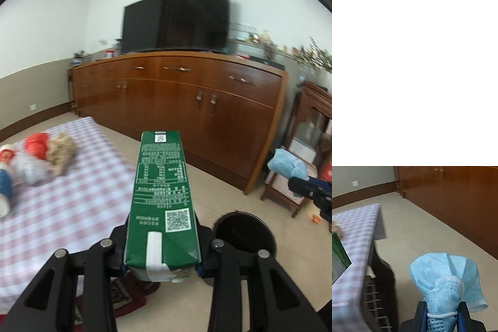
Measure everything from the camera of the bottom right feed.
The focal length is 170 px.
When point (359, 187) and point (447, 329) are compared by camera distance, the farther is point (359, 187).
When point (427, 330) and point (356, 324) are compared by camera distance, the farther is point (356, 324).
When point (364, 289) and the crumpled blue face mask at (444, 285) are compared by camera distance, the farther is point (364, 289).
